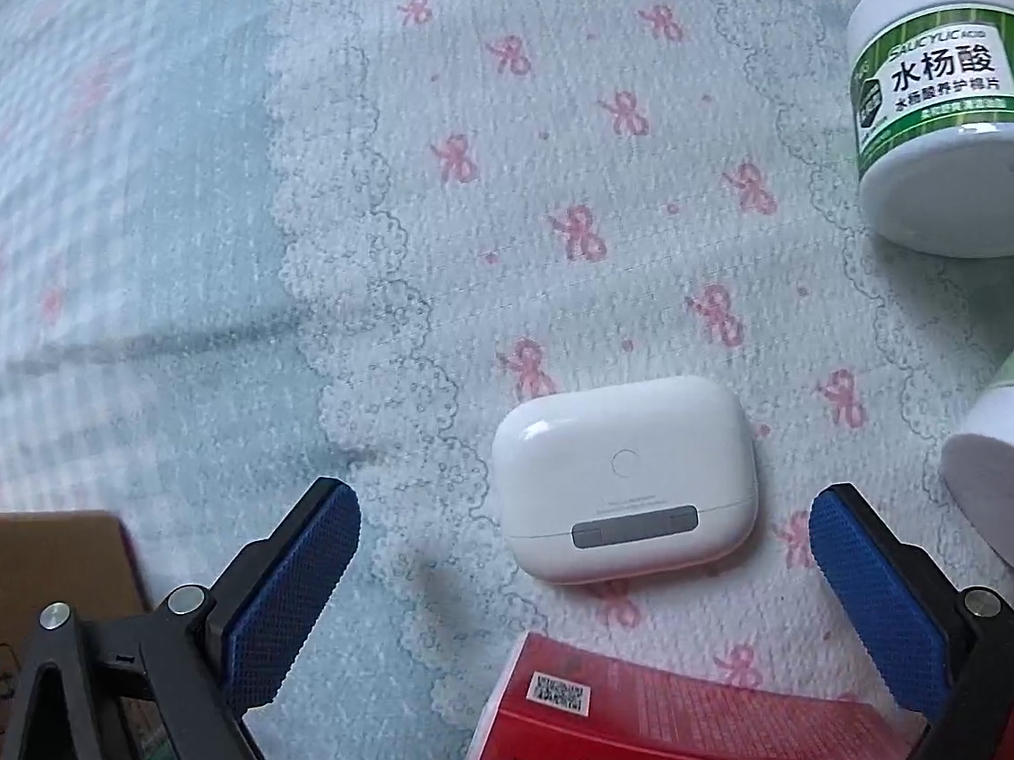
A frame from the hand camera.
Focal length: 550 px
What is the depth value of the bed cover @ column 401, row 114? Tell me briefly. The bed cover @ column 401, row 114 sits 16.3 centimeters from the camera.
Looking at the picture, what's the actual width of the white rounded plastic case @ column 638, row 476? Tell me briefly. The white rounded plastic case @ column 638, row 476 has a width of 6.9 centimeters.
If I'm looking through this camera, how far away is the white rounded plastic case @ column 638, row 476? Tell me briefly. The camera is separated from the white rounded plastic case @ column 638, row 476 by 13.5 centimeters.
